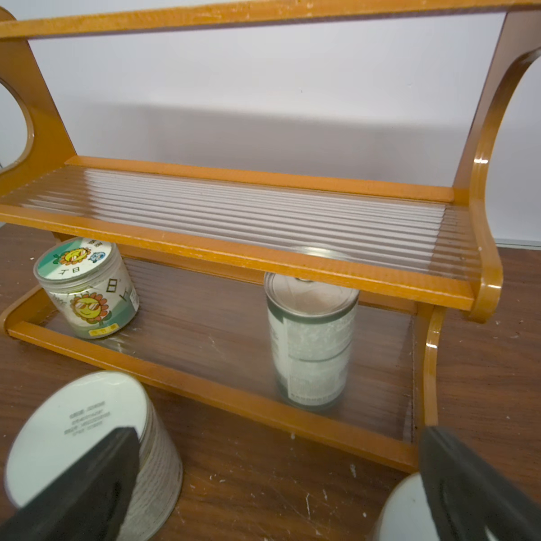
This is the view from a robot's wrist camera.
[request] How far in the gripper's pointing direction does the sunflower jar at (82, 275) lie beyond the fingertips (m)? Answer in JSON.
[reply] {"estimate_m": 0.217}
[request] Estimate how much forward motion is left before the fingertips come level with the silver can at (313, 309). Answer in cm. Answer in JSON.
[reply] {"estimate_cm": 12.5}
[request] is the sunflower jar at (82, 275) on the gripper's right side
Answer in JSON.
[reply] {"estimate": false}
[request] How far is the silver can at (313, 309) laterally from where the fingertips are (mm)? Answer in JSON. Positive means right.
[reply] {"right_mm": 34}
